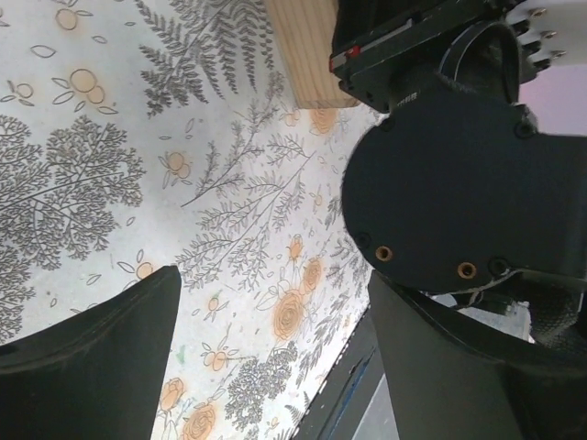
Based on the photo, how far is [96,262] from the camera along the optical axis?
0.183 metres

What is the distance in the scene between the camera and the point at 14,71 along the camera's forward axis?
0.484 ft

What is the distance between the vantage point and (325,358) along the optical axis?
0.382m

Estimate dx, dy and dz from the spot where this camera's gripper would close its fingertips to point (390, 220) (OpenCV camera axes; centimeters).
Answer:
(3.5, -2.0, -3.2)

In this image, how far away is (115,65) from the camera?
17.9 centimetres

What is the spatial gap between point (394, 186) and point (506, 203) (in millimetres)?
30

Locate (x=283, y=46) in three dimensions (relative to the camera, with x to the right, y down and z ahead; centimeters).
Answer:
(-0.7, -11.9, 27.0)

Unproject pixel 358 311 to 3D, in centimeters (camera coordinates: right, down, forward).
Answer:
(7.0, 9.9, 42.8)

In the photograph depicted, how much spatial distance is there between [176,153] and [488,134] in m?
0.157

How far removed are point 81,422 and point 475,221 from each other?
0.103 metres

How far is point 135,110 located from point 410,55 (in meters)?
0.138

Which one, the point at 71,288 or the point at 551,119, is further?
the point at 551,119

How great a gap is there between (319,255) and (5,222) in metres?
0.242

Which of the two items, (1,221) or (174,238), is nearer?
(1,221)

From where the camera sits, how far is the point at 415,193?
0.115 metres

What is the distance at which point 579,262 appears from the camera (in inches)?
3.88

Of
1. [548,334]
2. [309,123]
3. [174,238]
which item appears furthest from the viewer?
[309,123]

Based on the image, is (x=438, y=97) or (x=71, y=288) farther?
(x=71, y=288)

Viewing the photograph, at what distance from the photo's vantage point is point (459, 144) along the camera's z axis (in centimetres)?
11.0

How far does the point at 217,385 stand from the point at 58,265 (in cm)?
14.1

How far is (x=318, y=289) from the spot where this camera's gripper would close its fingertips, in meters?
0.211

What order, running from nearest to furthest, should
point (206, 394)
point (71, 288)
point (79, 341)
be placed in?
point (79, 341), point (71, 288), point (206, 394)

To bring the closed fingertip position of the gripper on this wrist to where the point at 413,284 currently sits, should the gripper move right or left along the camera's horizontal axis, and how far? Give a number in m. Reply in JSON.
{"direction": "right", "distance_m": 0.041}

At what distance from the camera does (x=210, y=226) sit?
0.788 ft

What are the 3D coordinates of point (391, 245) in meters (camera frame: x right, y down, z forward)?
(0.029, 0.007, 0.117)

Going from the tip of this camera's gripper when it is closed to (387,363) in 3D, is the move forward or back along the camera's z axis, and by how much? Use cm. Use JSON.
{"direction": "back", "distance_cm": 2.4}

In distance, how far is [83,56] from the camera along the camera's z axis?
0.167m
